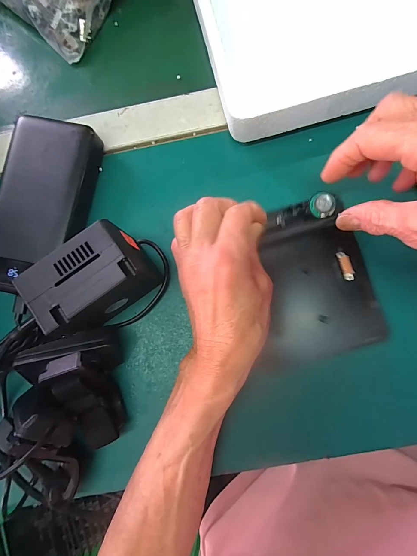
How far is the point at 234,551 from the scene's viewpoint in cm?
31.8

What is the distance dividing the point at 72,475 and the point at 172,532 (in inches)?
3.54

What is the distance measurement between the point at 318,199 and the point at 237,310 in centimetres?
11.8

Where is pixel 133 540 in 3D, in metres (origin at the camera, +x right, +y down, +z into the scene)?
(-0.050, 0.176, 0.189)

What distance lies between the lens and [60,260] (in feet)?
0.634

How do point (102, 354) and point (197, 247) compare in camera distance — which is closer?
point (197, 247)

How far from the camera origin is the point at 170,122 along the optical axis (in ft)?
0.901

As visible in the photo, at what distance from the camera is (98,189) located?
0.276 meters

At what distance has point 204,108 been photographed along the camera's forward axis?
273 mm

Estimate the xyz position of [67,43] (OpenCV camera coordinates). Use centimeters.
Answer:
(-13.5, -22.5, 29.4)

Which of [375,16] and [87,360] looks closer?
[87,360]

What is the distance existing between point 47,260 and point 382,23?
33.5 centimetres

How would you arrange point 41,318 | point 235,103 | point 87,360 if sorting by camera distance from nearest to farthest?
point 41,318 → point 87,360 → point 235,103

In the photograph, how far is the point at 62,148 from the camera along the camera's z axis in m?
0.255

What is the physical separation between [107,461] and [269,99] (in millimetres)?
330

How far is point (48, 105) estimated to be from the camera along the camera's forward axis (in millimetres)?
301

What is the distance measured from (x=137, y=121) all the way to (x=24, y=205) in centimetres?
12.6

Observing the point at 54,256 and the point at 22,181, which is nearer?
the point at 54,256

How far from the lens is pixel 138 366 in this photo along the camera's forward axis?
0.820ft

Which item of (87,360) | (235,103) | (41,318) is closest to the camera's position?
(41,318)

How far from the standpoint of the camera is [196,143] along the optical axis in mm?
273

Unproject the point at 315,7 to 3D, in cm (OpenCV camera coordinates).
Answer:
(9.9, -24.7, 26.6)

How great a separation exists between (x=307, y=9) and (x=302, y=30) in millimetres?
22
